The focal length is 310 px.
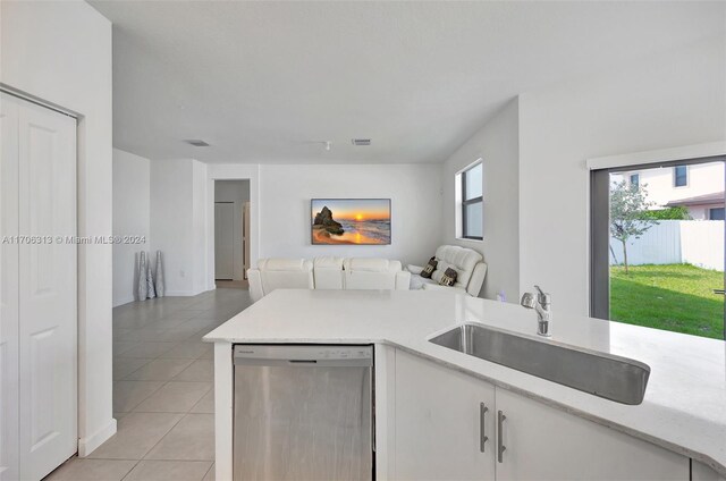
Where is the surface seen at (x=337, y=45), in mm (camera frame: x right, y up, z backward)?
(-183, 1395, -2246)

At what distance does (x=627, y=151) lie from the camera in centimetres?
256

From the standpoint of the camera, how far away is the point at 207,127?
159 inches

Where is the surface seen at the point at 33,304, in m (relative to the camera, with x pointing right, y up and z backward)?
(-1.61, -0.31, -1.53)

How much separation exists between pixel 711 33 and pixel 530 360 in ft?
9.02

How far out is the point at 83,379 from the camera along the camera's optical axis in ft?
5.74

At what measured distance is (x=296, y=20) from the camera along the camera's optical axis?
6.52ft

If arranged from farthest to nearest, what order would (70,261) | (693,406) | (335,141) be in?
(335,141)
(70,261)
(693,406)

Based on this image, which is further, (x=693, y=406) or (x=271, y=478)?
(x=271, y=478)

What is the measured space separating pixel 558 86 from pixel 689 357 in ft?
8.59

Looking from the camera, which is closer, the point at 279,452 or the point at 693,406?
the point at 693,406

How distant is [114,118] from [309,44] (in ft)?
9.45

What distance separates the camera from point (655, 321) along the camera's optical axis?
2.53m

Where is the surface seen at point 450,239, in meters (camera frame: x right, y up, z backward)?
(1.62, 0.01, -5.76)

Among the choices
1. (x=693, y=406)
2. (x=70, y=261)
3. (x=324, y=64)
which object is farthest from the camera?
(x=324, y=64)

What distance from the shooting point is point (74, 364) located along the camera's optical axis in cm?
172

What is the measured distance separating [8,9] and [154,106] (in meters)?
2.06

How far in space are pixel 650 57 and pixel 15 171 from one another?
162 inches

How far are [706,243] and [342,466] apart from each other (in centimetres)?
294

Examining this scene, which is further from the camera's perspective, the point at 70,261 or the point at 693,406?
the point at 70,261

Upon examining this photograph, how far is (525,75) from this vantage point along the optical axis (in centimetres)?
267

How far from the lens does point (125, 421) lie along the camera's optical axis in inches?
82.4

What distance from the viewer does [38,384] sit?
1548 millimetres
